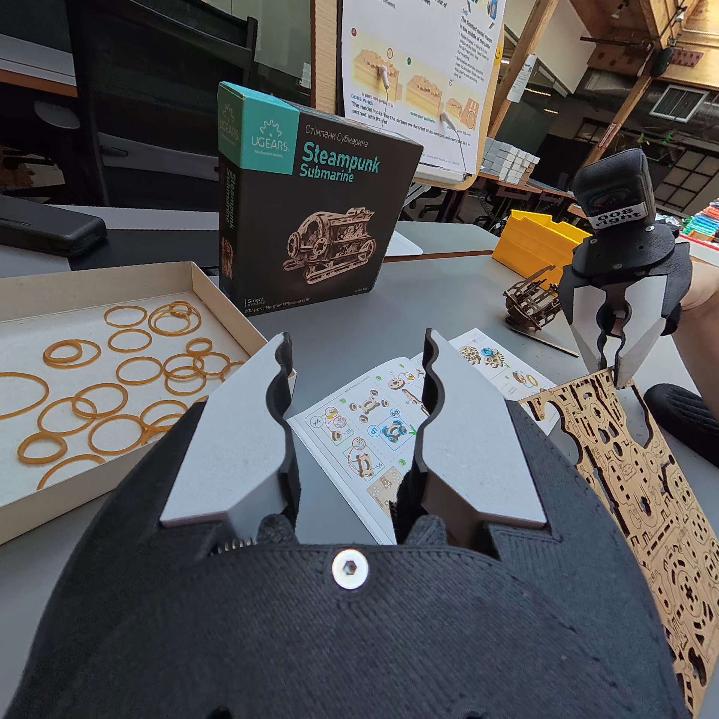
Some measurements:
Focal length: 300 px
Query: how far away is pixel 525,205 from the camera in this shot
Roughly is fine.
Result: Close to 160 inches.
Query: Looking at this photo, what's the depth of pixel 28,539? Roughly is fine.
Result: The depth is 5 inches.
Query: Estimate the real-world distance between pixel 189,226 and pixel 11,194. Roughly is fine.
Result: 73 inches
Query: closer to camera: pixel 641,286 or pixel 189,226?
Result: It looks like pixel 641,286 is nearer.
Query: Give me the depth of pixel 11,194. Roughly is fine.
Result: 56 inches, roughly.
